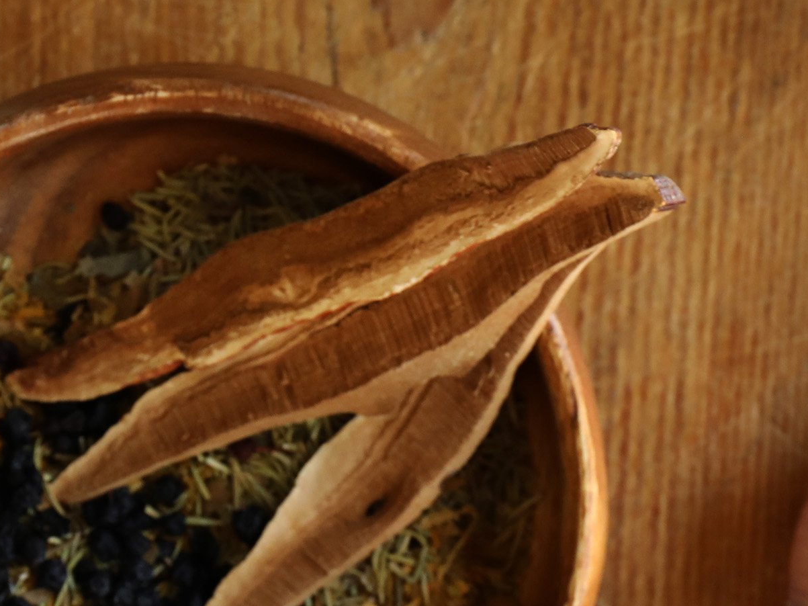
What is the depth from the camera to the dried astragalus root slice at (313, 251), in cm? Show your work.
Edge pixels: (13, 389), (617, 143)
True span across the line of sight ≈ 11.8 cm
Span in pixels = √((617 − 13)² + (389 − 143)²) = 652 px
Focal length ≈ 3630 px
Depth = focal length × true span / span in pixels = 3630 × 11.8 / 652 = 65.7 cm
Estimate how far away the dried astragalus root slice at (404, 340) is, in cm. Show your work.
Edge pixels: (59, 499), (682, 201)
True span across the line of sight ≈ 12.8 cm
Span in pixels = √((682 − 59)² + (499 − 201)²) = 691 px
Depth = focal length × true span / span in pixels = 3630 × 12.8 / 691 = 67.2 cm
